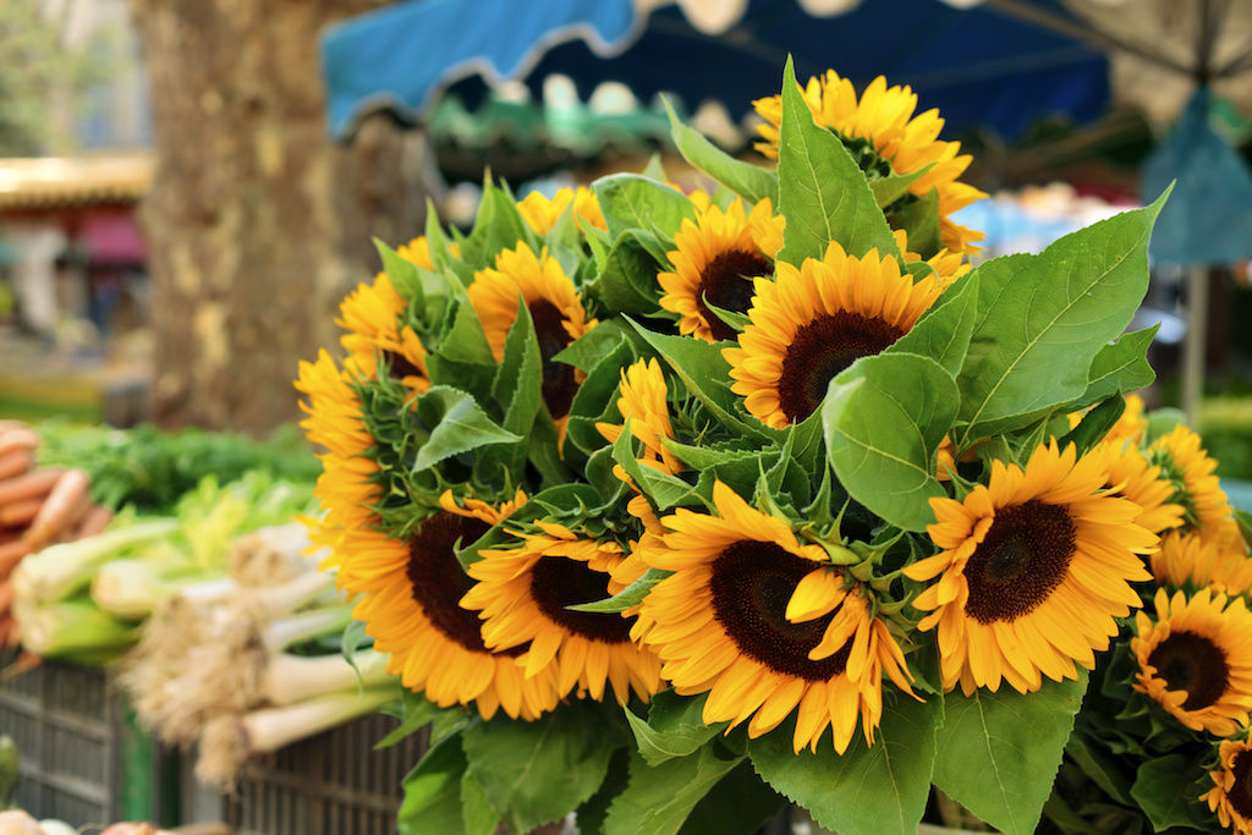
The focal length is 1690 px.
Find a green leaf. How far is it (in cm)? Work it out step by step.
Location: (1049, 319)
Opposite edges: (956, 445), (1162, 197)
Size in pixels = √((1162 − 956)² + (445 − 197)²) = 322 px
Real size ≈ 17.3 cm
Distance from the camera = focal length × real size / size in pixels = 1690 × 17.3 / 322 = 90.8 cm
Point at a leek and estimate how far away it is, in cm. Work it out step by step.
Location: (81, 560)
Opposite edges: (14, 589), (175, 520)
Size in pixels = √((175 − 14)² + (589 − 520)²) = 175 px
Real size ≈ 16.5 cm
Distance from the camera = focal length × real size / size in pixels = 1690 × 16.5 / 175 = 159.3 cm
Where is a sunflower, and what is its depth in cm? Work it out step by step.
Location: (765, 627)
Opposite edges: (658, 537), (878, 723)
Size in pixels = √((878 − 658)² + (723 − 537)²) = 288 px
Real size ≈ 15.5 cm
Distance from the camera = focal length × real size / size in pixels = 1690 × 15.5 / 288 = 91.0 cm
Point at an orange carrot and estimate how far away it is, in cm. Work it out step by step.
Location: (59, 507)
Opposite edges: (33, 544), (84, 470)
Size in pixels = √((84 − 33)² + (544 − 470)²) = 90 px
Real size ≈ 9.1 cm
Distance from the camera = focal length × real size / size in pixels = 1690 × 9.1 / 90 = 170.9 cm
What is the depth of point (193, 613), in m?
1.43
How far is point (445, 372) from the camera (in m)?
1.04
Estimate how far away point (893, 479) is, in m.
0.87
